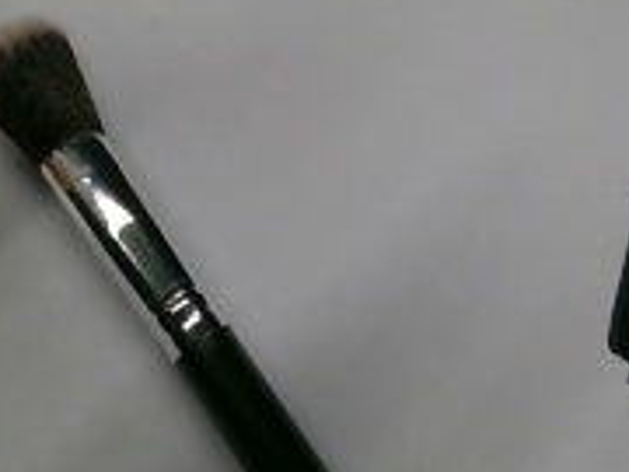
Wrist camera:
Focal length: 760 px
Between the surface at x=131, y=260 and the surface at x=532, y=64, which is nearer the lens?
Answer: The surface at x=131, y=260
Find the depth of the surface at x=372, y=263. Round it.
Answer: 6 inches
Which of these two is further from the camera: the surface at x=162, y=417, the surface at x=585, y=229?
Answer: The surface at x=585, y=229
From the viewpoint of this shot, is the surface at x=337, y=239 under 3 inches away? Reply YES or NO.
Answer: NO
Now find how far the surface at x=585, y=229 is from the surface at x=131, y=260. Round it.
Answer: 3 inches
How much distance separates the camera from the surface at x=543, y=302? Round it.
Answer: 6 inches
